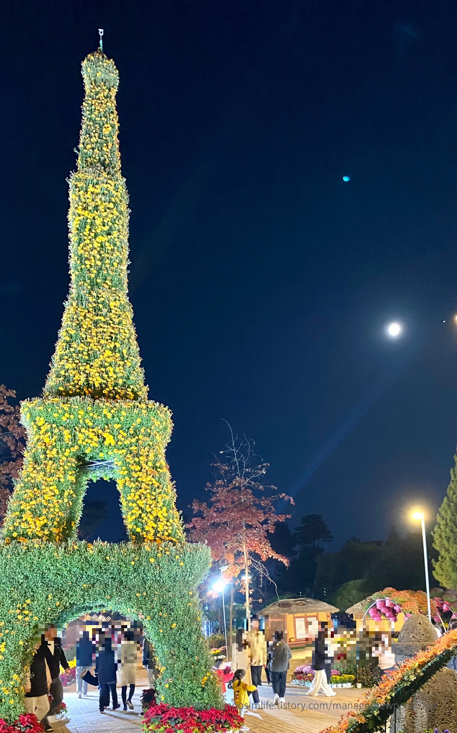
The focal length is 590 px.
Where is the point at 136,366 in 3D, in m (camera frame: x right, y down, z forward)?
(-1.47, 0.00, 9.51)

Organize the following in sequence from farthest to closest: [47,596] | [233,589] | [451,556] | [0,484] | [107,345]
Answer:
1. [451,556]
2. [233,589]
3. [0,484]
4. [107,345]
5. [47,596]

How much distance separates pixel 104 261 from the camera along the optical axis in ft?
31.7

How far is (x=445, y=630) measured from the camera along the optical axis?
62.2 feet

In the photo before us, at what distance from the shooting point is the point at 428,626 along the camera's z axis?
9.64 m

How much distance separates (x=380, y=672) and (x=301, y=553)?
5049cm

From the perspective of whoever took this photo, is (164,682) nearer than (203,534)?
Yes

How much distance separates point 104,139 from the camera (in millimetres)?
10352

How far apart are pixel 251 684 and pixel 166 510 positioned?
6.39 meters

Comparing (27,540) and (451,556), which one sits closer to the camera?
(27,540)

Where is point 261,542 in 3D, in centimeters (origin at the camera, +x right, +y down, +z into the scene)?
(120, 643, 2167)

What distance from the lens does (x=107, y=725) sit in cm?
1019

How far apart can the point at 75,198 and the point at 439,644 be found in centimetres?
925

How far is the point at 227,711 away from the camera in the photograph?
8.02 metres

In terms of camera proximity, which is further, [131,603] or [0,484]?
[0,484]

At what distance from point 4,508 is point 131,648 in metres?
9.75

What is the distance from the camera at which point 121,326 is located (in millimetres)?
9469

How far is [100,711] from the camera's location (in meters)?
11.8

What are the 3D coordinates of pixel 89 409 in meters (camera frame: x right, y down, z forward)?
(-2.00, 0.62, 8.54)

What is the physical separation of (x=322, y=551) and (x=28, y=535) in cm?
6021

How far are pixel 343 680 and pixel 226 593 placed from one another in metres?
18.3

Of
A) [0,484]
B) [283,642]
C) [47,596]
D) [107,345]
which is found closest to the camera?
[47,596]

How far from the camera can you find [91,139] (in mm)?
10250
